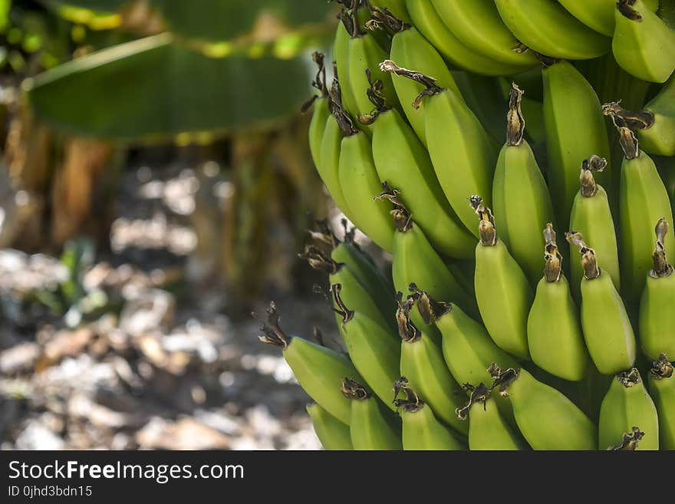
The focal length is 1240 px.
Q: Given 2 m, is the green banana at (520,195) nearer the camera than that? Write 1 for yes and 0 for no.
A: 1
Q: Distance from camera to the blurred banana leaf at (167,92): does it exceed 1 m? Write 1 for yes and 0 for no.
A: 1
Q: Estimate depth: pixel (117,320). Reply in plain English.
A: It's roughly 2.58 m from the lens.
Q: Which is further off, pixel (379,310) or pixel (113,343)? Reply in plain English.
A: Probably pixel (113,343).
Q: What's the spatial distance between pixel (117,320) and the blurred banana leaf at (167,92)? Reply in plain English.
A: My estimate is 0.53 m.
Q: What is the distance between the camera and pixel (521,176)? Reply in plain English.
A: I'd estimate 0.78 m.
